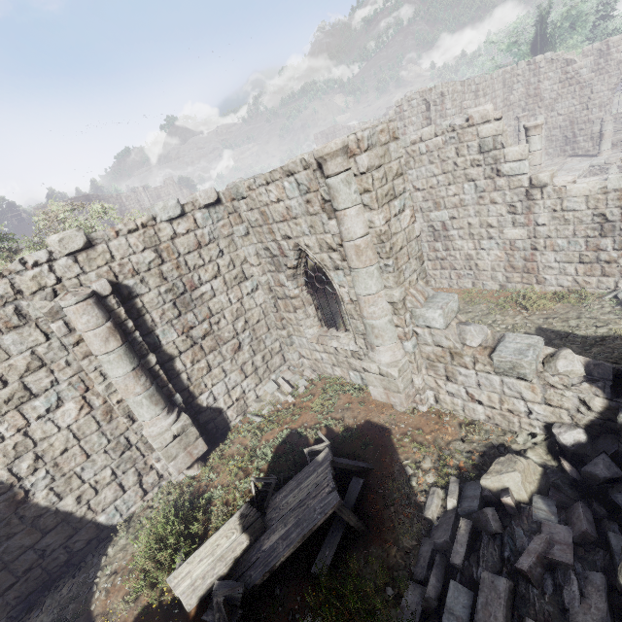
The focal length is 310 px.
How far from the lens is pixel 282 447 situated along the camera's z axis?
8430mm

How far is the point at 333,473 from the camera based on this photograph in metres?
6.11

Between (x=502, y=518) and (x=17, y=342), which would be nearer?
(x=502, y=518)

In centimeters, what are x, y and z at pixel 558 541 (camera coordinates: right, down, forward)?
(342, 319, 430)

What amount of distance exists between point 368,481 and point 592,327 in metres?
7.45

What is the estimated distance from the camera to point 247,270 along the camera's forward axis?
32.0ft

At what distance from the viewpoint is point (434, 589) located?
14.7ft

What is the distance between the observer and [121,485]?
7.87 metres

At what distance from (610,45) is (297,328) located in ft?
120

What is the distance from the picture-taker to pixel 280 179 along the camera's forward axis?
7.34 m

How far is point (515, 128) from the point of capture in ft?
80.9

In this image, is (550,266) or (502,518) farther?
(550,266)

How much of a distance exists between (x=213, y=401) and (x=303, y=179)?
6.79 metres

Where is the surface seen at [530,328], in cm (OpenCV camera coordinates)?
(657, 51, 933)

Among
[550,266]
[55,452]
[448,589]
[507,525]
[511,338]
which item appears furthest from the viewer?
[550,266]

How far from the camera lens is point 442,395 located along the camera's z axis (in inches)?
295

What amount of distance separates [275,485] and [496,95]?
29.0 meters

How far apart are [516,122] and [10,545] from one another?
114 feet

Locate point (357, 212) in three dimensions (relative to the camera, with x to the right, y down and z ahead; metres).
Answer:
(0.88, -1.88, 5.93)

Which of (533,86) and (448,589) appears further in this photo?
(533,86)

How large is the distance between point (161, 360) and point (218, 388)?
1961mm

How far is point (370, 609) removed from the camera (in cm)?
482

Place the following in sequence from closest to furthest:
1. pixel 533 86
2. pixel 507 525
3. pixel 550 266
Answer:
pixel 507 525, pixel 550 266, pixel 533 86
